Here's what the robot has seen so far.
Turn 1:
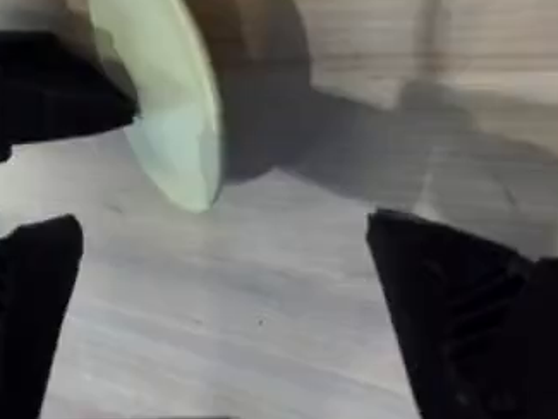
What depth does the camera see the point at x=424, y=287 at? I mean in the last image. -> ~15 centimeters
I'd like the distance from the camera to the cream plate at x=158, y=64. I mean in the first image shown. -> ~25 centimeters
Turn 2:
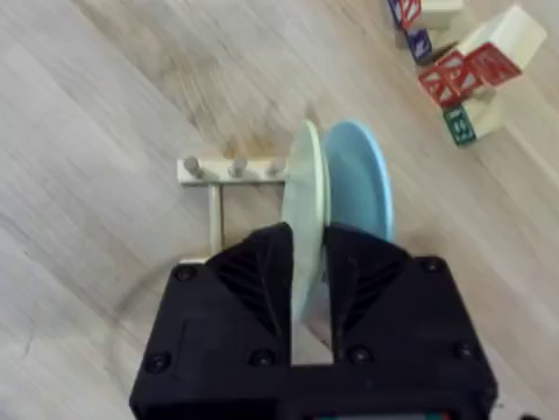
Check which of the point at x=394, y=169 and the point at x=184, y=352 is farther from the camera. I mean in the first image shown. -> the point at x=184, y=352
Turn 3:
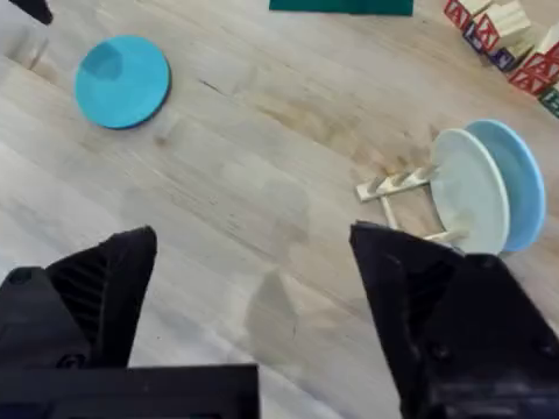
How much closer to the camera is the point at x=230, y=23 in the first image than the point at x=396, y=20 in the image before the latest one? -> 7 centimeters
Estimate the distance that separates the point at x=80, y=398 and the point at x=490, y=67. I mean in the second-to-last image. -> ~34 centimeters
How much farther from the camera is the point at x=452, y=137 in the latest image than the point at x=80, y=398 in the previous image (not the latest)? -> 7 centimeters
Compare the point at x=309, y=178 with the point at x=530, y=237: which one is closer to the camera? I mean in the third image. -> the point at x=530, y=237
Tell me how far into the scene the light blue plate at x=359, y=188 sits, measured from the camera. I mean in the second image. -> ~23 centimeters
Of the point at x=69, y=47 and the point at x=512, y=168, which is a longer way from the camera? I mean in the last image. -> the point at x=69, y=47
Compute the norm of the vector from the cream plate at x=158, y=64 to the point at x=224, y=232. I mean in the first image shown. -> ~9 centimeters
